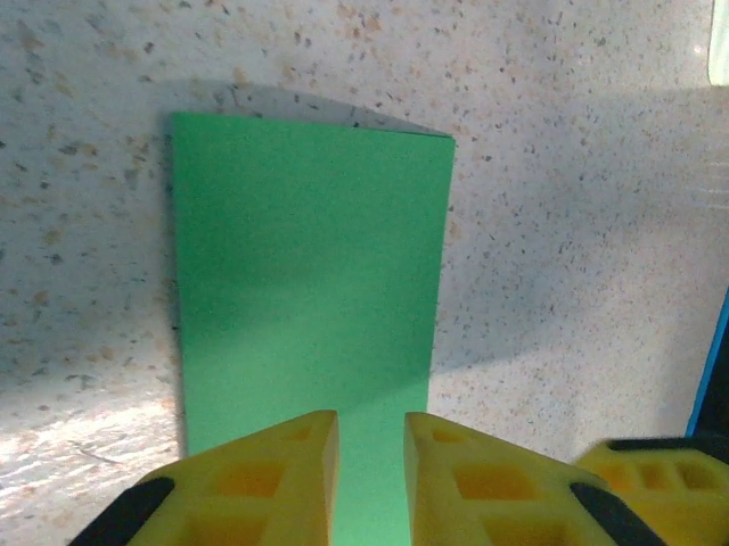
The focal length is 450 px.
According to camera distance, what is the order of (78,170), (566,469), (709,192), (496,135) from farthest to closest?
1. (709,192)
2. (496,135)
3. (78,170)
4. (566,469)

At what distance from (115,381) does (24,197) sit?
45mm

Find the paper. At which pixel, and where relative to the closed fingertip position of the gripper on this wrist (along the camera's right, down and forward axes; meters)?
[309,286], offset (-0.018, -0.030, 0.038)

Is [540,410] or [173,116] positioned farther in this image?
[540,410]

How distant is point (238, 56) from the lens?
104 millimetres

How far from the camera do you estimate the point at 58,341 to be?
9.4 centimetres

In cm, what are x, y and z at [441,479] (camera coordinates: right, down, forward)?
(1.1, 3.0, 6.4)

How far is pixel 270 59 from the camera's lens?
10.9 cm

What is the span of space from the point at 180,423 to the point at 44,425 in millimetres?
30

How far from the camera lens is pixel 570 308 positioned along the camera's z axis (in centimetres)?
24.7

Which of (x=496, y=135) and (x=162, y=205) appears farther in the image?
(x=496, y=135)

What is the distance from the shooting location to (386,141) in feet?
0.446

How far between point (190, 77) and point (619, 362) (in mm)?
333

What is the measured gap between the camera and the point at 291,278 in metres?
0.127

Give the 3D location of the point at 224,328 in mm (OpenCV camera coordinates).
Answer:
(-37, 15, 118)

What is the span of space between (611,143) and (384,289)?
16.4cm

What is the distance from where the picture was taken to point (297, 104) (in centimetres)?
11.6

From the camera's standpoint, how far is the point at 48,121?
8.4 centimetres
